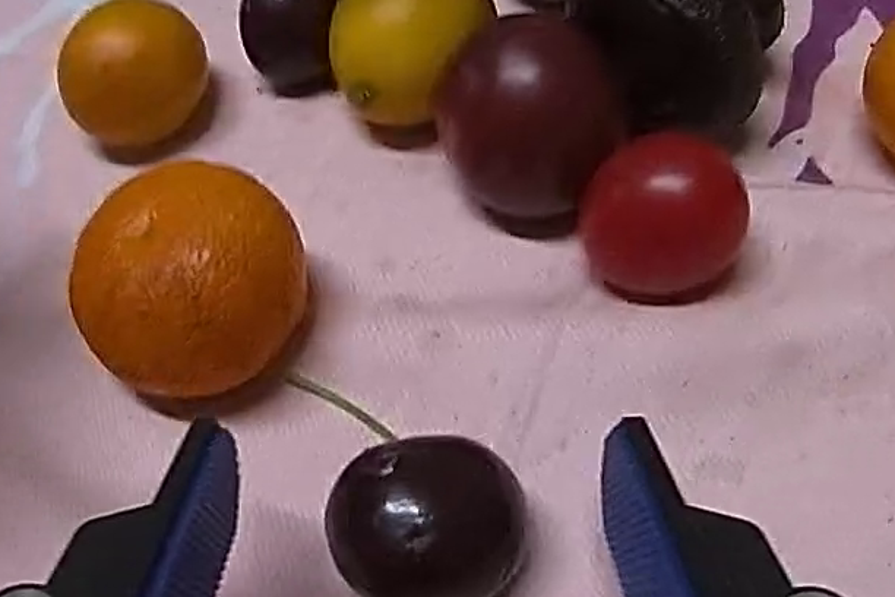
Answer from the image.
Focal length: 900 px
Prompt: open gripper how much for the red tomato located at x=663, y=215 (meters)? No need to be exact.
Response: 0.03m.

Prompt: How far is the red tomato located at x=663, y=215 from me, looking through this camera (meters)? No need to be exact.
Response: 0.15m.

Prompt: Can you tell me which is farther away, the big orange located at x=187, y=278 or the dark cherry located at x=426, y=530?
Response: The big orange.

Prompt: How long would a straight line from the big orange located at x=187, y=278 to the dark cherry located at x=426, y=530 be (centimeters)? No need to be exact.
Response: 6cm.

